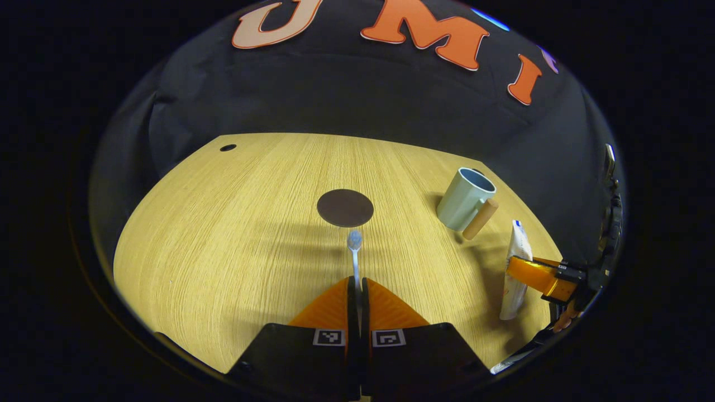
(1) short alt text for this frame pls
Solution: Gripper holding toothbrush above wooden table
(2) Camera-to-pixel (377, 72) range? [cm]
Solution: The depth at pixel (377, 72) is 35 cm.
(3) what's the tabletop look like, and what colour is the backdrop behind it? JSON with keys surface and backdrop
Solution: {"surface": "light wood-grain tabletop", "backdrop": "black"}
(4) How much farther from the camera is pixel (304, 158) than pixel (257, 266)? [cm]
Solution: From the camera, pixel (304, 158) is more distant than pixel (257, 266) by 22 cm.
(5) Where along the depth axis is the dark round coaster at (344, 208), counting from the camera? [cm]
Solution: In camera coordinates, the dark round coaster at (344, 208) has a depth of 28 cm.
(6) How far does the dark round coaster at (344, 208) sit from pixel (287, 138)? [cm]
Solution: The segment joining pixel (287, 138) and the dark round coaster at (344, 208) has a length of 36 cm.
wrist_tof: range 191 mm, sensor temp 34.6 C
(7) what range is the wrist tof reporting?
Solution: The wrist ToF is reporting a range of 191 mm.
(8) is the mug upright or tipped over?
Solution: upright
